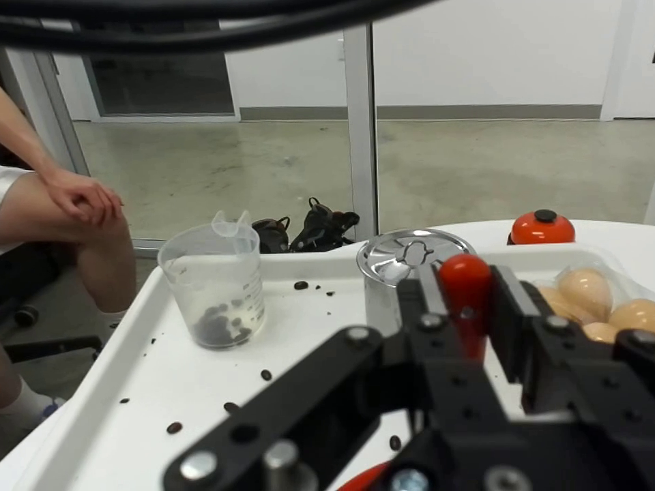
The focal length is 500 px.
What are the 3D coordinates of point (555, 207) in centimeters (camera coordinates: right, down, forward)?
(100.9, -16.8, 213.9)

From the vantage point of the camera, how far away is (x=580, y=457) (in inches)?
3.36

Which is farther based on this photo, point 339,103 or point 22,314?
point 339,103

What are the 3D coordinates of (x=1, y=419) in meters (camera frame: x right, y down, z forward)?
(-0.651, 0.349, 1.062)

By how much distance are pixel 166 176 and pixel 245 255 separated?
7.831ft

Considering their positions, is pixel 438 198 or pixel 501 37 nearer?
pixel 438 198

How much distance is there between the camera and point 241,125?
10.770 ft

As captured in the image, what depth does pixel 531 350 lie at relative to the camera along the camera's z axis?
126mm

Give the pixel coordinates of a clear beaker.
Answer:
[213, 294]

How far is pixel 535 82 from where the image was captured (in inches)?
117.01

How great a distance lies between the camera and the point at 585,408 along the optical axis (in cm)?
8.9

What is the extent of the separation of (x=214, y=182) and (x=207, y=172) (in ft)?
0.46

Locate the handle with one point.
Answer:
[471,290]

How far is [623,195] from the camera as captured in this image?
2.18 meters

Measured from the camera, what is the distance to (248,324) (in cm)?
42.9

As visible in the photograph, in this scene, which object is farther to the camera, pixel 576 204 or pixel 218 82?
pixel 218 82

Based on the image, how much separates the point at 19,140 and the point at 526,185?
6.658 feet

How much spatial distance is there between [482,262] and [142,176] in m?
2.72

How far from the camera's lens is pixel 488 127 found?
3.05 meters
